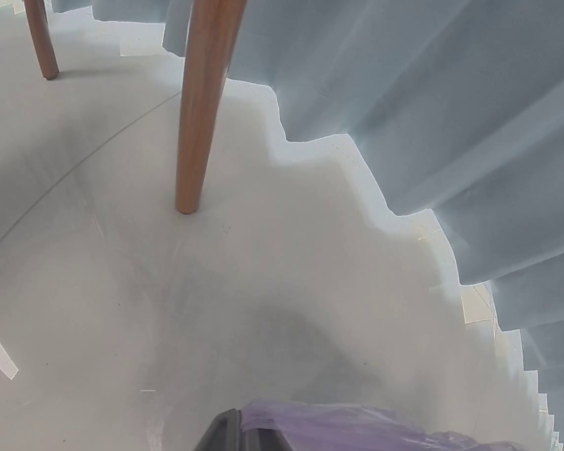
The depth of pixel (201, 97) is 0.156 m.
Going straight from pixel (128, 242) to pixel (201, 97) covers 0.169 m.
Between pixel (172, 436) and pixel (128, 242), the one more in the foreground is pixel (172, 436).
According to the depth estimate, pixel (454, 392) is 0.366 m from the camera.
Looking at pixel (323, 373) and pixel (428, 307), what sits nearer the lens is pixel (323, 373).
